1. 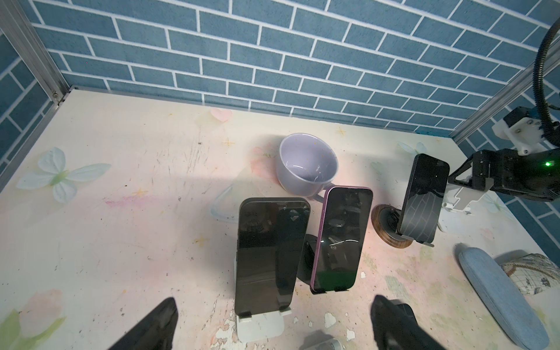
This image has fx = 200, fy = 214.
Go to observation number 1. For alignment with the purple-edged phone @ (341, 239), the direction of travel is right.
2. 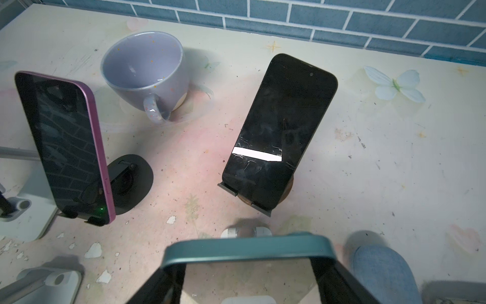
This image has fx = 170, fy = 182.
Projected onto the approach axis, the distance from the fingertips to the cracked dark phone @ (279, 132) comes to 11.4 centimeters.
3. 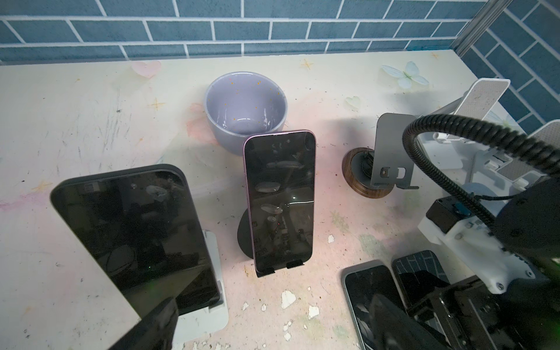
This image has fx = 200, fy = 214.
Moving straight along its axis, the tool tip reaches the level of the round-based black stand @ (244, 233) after 16.2 centimeters.
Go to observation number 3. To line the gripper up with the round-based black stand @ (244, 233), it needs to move 3.8 centimeters left.
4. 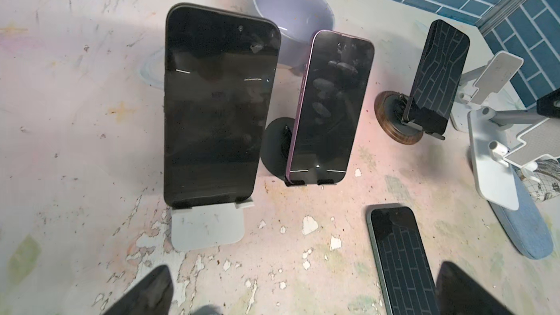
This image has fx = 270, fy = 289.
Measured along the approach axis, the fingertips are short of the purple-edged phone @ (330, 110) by 18.3 centimeters.
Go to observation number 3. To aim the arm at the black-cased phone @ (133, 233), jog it 9.2 centimeters left and 0.5 centimeters up.
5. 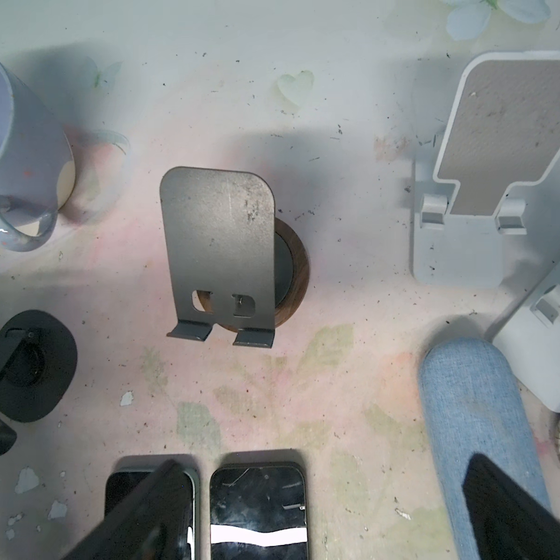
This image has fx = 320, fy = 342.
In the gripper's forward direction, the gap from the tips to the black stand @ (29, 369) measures 14.9 centimeters.
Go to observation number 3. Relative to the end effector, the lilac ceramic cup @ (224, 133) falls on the left.
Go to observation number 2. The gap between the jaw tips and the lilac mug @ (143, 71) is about 31.7 centimeters.
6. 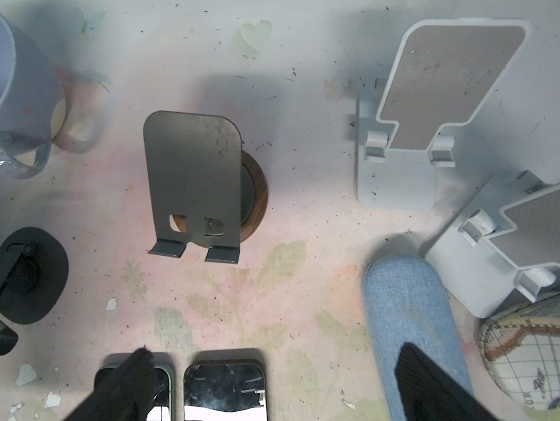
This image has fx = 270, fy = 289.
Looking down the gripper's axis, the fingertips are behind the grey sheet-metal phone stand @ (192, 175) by 11.9 centimeters.
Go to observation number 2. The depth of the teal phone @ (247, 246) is 6.4 centimeters.
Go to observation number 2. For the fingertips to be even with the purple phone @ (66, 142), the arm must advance 9.7 centimeters.
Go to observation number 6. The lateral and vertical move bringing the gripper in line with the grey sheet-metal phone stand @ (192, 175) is 5.2 centimeters left and 1.7 centimeters up.
